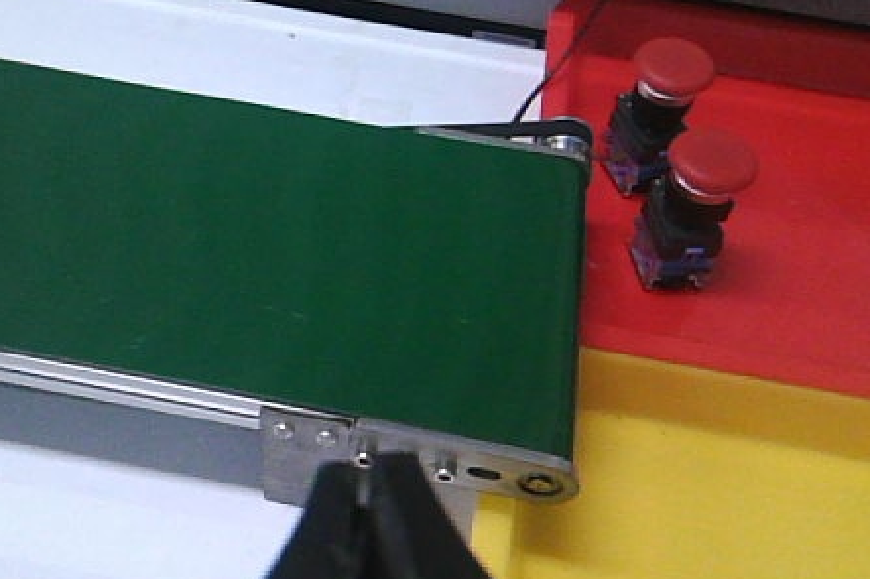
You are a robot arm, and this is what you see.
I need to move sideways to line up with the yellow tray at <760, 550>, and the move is 6.1 in right.
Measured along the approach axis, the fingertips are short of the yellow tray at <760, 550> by 9.1 in.
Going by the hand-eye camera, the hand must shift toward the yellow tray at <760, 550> down.
